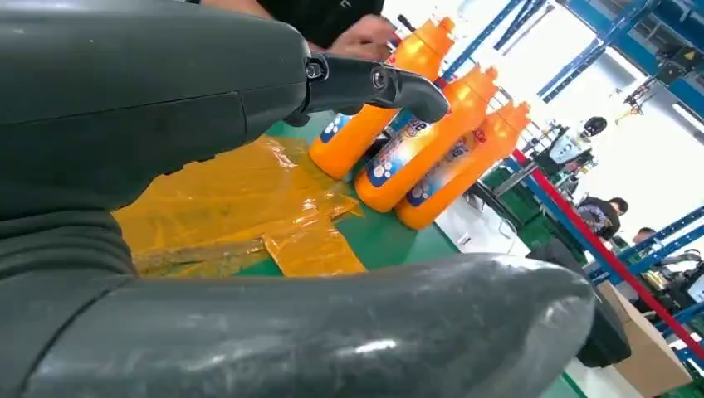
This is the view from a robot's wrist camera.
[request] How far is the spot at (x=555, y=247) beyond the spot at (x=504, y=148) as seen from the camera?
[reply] 332 millimeters
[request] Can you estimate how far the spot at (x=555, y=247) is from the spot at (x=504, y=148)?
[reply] 483 millimeters
